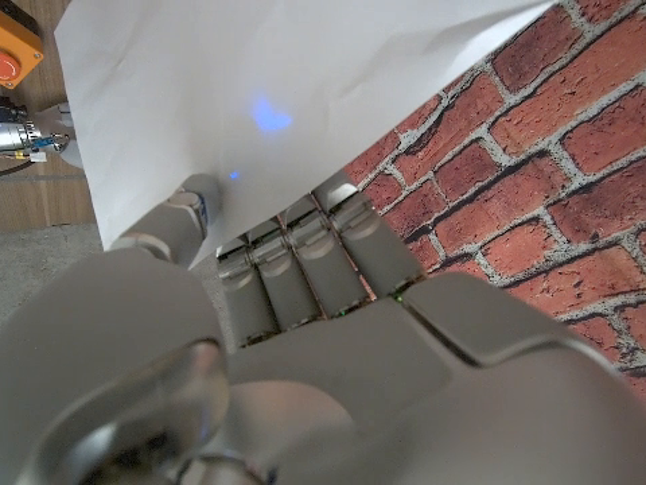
Question: Can you tell me which is farther away, the spot at pixel (32, 274) or the spot at pixel (504, 235)? Return JSON.
Answer: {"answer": "spot at pixel (32, 274)"}

Question: Can you tell me which is farther away, the spot at pixel (552, 115) or the spot at pixel (408, 181)? Return JSON.
Answer: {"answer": "spot at pixel (408, 181)"}

Question: Can you tell me which is farther away, the spot at pixel (19, 251) or the spot at pixel (604, 181)? Return JSON.
Answer: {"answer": "spot at pixel (19, 251)"}

